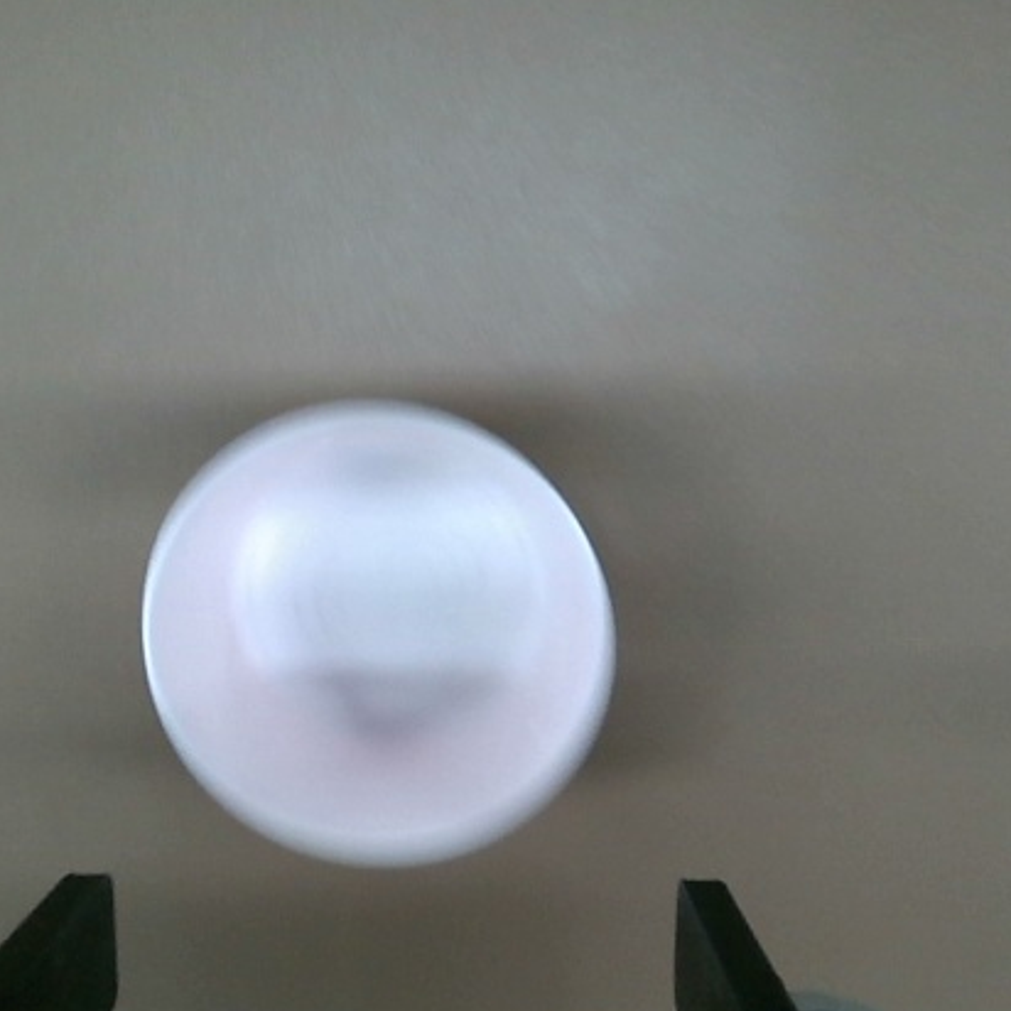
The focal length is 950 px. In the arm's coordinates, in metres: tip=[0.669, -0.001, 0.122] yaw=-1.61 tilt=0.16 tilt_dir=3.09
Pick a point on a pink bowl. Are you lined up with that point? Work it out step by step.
Pink bowl: at (379, 631)
Spot straight below the gripper: (424, 648)
Offset right in the picture ≈ -0.013 m
Offset up in the picture ≈ 0.005 m
Picture right, in the arm's axes = (cos(yaw), sin(yaw)) = (cos(-1.61), sin(-1.61)) = (-0.039, -0.999)
Picture up, in the arm's axes = (-sin(yaw), cos(yaw)) = (0.999, -0.039)
Move = offset right * picture right + offset up * picture up = -0.013 * (-0.039, -0.999) + 0.005 * (0.999, -0.039) = (0.006, 0.013) m
New position = tip + move = (0.669, -0.001) + (0.006, 0.013) = (0.675, 0.012) m
Length of the move = sqrt(0.006^2 + 0.013^2) = 0.014 m
Lined up (within 0.02 m)? 0.014 < 0.02, so yes
